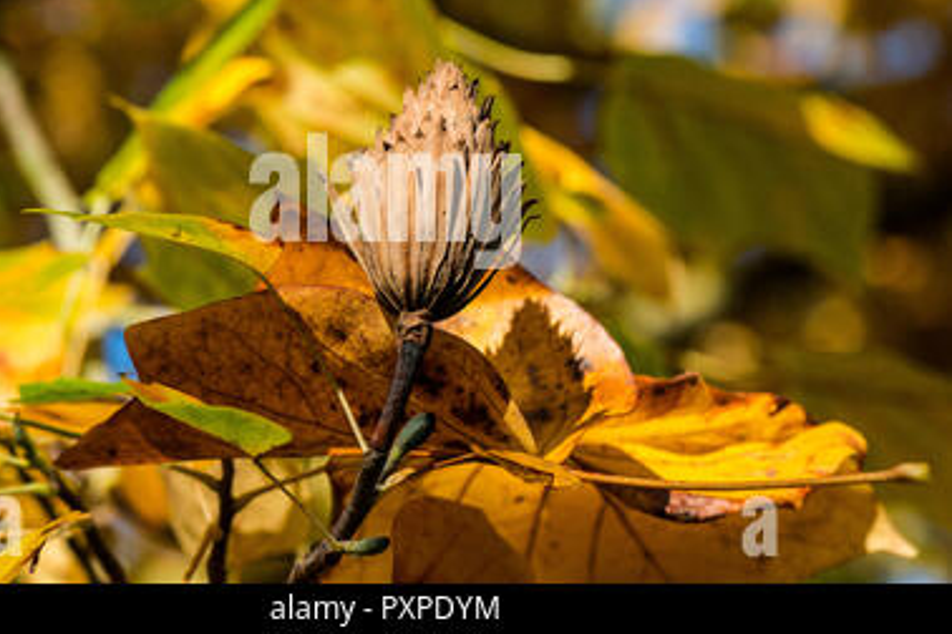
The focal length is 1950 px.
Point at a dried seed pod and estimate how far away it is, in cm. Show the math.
Pixel: (434, 202)
Edges: (414, 318), (454, 64)
Size in pixels = sqrt((454 - 414)^2 + (318 - 64)^2) = 257 px
Real size ≈ 5.4 cm
Depth = focal length * real size / size in pixels = 1950 * 5.4 / 257 = 41.0 cm
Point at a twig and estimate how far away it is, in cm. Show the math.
Pixel: (764, 484)
Edges: (567, 471), (928, 476)
Size in pixels = sqrt((928 - 567)^2 + (476 - 471)^2) = 361 px
Real size ≈ 7.2 cm
Depth = focal length * real size / size in pixels = 1950 * 7.2 / 361 = 38.9 cm
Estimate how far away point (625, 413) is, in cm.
44.5
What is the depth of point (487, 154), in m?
0.408
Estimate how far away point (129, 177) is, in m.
0.592
